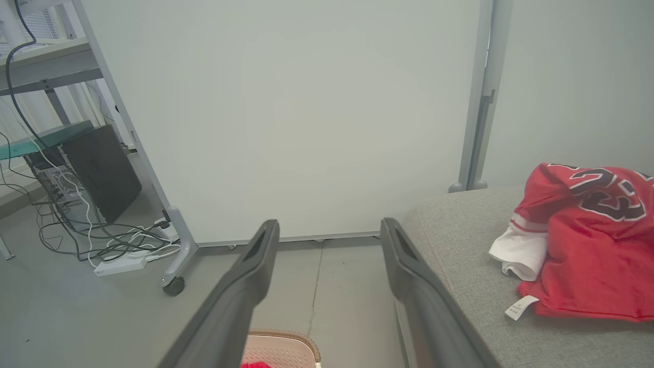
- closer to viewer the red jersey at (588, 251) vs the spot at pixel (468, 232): The red jersey at (588, 251).
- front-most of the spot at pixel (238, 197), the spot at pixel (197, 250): The spot at pixel (238, 197).
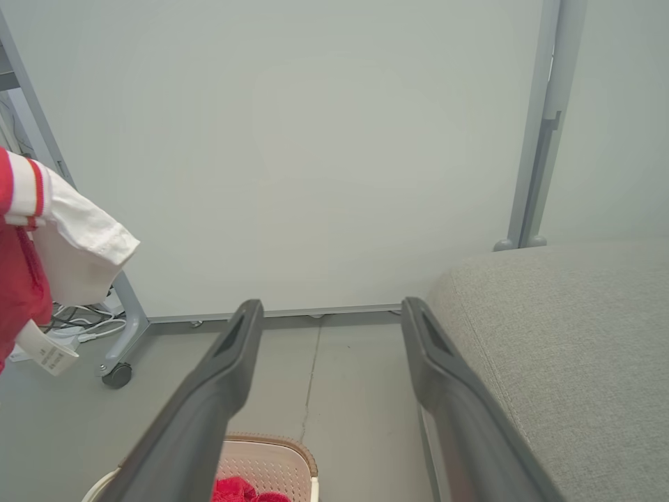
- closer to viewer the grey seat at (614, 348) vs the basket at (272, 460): The grey seat.
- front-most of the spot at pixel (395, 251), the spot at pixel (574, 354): The spot at pixel (574, 354).
